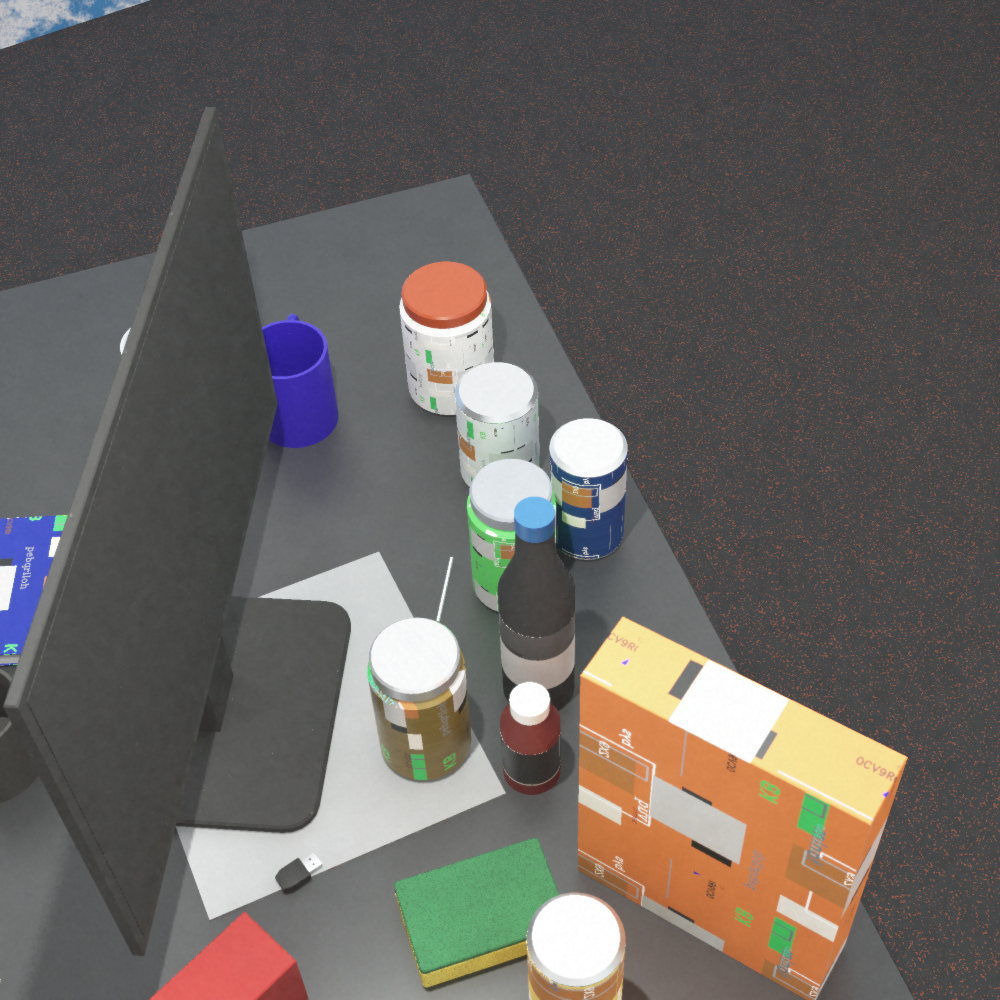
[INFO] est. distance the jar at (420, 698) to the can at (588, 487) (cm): 25.6
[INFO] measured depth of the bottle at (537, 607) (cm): 117.2
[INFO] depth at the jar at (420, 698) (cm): 115.3
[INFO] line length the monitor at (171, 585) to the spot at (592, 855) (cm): 37.2
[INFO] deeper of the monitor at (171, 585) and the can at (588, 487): can
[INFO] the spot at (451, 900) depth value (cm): 115.0
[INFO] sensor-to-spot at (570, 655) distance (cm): 124.2
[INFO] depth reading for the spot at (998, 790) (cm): 227.5
